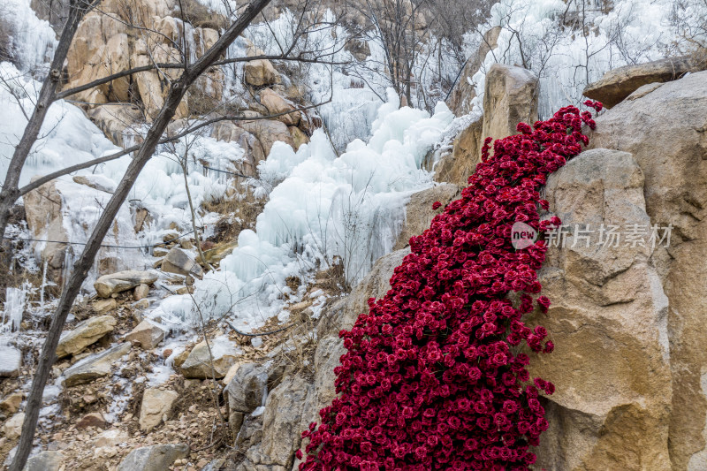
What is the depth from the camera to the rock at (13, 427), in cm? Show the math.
Edges: (18, 412), (12, 439)
True span parallel to the image plane ≈ 24.6 cm
Span in pixels = √((18 - 12)² + (439 - 412)²) = 28 px
Focal length ≈ 420 px
Depth = focal length × true span / span in pixels = 420 × 24.6 / 28 = 369.0 cm
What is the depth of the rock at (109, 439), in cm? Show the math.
Edges: (93, 441), (128, 437)
True span parallel to the image plane ≈ 30.7 cm
Span in pixels = √((128 - 93)² + (441 - 437)²) = 35 px
Depth = focal length × true span / span in pixels = 420 × 30.7 / 35 = 368.4 cm
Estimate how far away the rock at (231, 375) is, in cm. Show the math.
Edges: (238, 362), (225, 385)
True span parallel to the image plane ≈ 25.2 cm
Span in pixels = √((238 - 225)² + (385 - 362)²) = 26 px
Depth = focal length × true span / span in pixels = 420 × 25.2 / 26 = 407.1 cm
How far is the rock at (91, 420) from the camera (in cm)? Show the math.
Edges: (76, 423), (107, 423)
True span parallel to the image plane ≈ 28.7 cm
Span in pixels = 107 - 76 = 31 px
Depth = focal length × true span / span in pixels = 420 × 28.7 / 31 = 388.8 cm
